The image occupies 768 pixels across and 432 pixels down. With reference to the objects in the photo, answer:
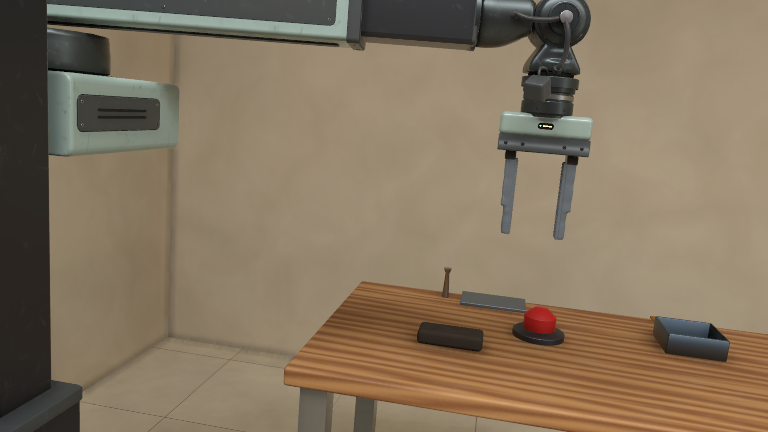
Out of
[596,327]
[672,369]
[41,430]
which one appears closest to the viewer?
[41,430]

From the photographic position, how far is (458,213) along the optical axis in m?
2.836

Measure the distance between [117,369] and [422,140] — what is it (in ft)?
5.688

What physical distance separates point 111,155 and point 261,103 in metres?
0.717

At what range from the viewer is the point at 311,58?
285.9 centimetres

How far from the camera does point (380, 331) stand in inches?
50.56

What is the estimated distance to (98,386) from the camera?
2.631 meters

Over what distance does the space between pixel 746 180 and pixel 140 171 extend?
2636mm

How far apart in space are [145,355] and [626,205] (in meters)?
2.338

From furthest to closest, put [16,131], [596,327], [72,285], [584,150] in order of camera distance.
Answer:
[72,285] → [596,327] → [584,150] → [16,131]

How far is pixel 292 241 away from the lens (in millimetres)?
3013

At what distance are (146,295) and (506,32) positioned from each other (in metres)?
2.654

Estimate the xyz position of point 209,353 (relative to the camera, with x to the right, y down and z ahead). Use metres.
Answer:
(-0.865, 0.681, 3.061)

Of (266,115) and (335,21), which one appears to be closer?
(335,21)

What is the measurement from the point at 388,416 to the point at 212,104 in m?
1.666

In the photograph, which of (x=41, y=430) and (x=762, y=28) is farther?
(x=762, y=28)

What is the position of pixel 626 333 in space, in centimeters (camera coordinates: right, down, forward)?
(54.9, 26.6, 139.7)

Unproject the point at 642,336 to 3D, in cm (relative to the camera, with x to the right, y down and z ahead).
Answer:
(58.0, 27.0, 138.6)

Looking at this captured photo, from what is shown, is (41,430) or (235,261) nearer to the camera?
(41,430)

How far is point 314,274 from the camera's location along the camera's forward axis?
3.017 m

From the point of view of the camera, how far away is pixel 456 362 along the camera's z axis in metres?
1.155

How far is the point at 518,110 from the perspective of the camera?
271.7 centimetres

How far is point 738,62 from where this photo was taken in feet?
8.278
